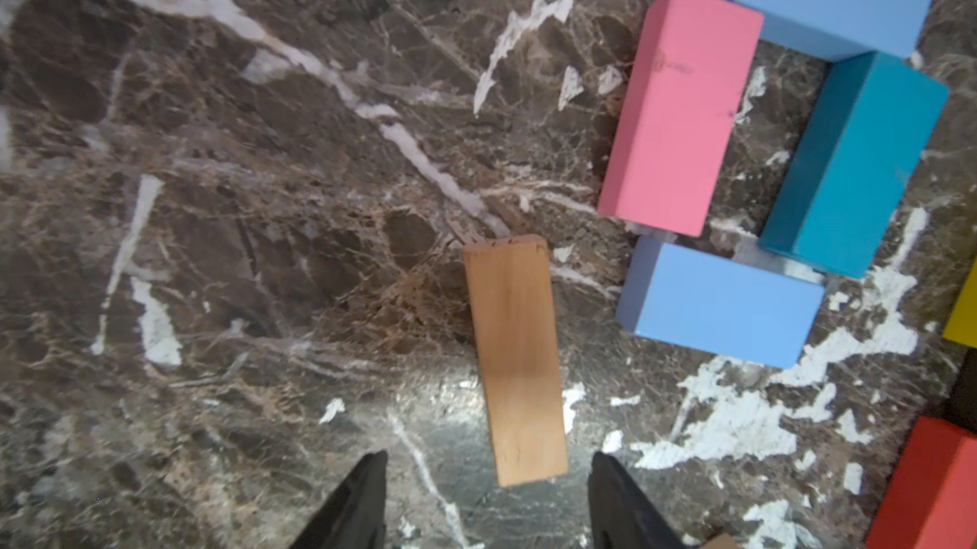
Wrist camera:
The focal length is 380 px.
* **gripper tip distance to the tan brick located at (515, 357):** 1.2 inches
